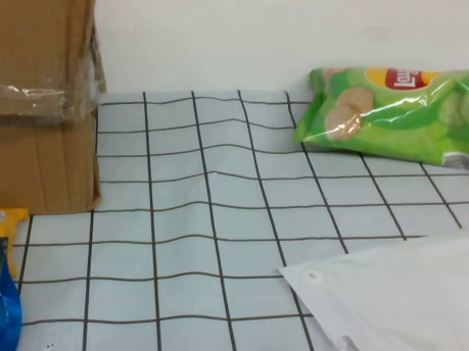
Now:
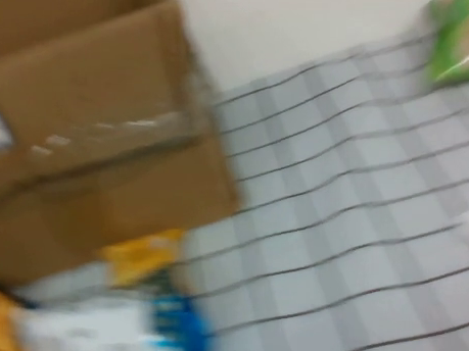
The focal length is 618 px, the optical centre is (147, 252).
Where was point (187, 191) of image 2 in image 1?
[49, 174]
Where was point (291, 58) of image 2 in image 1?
[184, 82]
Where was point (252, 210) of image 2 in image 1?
[108, 213]
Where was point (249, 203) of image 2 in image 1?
[108, 206]
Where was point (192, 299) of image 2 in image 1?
[19, 283]
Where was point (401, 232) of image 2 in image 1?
[235, 270]
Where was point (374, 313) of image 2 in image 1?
[191, 338]
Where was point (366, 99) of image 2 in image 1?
[239, 141]
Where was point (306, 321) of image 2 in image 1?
[127, 331]
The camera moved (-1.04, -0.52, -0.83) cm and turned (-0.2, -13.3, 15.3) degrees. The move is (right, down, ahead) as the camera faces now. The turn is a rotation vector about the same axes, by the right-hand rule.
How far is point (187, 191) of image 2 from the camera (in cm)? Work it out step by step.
Same point in image 1: (49, 174)
Lens distortion: small
Corrected for the turn = (49, 174) rotated by (0.2, 13.3, -15.3) degrees = (174, 182)
Shift in x = 174 - 187 = -13 px
Pixels from centre = 174 - 147 = 27 px
Depth = (focal length · move right - pixels from centre · move ahead) / shift = (618 · (-1.04) - 27 · (-0.83)) / (-13) = (-642.72 - (-22.41)) / (-13) = -620.31 / (-13) = 47.7 cm
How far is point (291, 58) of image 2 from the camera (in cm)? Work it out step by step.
Same point in image 1: (184, 82)
Lens distortion: small
Corrected for the turn = (184, 82) rotated by (0.2, 13.3, -15.3) degrees = (282, 51)
Shift in x = 282 - 291 = -9 px, too small to triangulate
Estimated depth ≈ 61.8 cm
